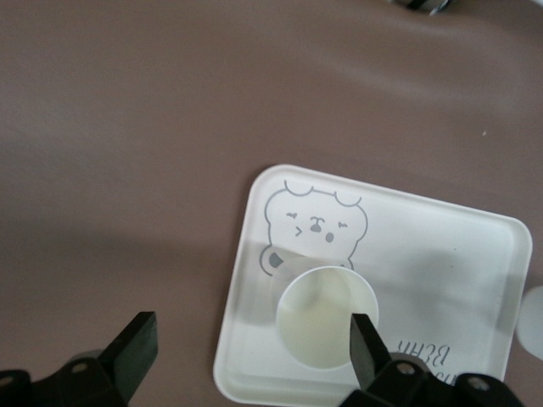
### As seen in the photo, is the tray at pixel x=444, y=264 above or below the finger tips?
above

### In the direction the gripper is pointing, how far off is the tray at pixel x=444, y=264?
17.3 centimeters

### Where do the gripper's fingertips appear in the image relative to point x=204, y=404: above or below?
above

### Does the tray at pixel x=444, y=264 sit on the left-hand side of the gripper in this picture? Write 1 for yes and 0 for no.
0

